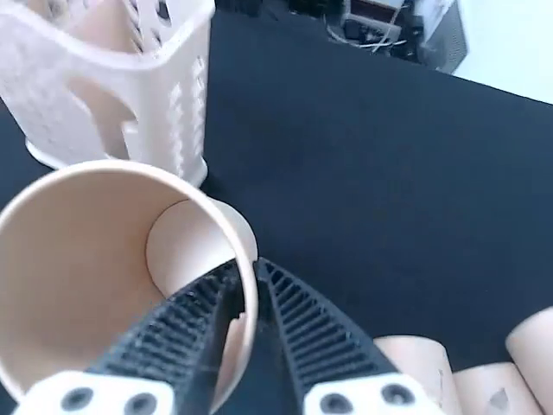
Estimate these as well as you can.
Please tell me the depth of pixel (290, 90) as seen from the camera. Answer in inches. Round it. 16 in
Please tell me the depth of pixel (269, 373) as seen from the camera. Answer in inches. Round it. 11 in
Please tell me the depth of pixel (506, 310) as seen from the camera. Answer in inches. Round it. 13 in
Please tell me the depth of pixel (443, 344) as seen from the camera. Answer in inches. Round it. 12 in
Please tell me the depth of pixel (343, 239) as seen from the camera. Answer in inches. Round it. 13 in
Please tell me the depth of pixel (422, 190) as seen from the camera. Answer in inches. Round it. 15 in
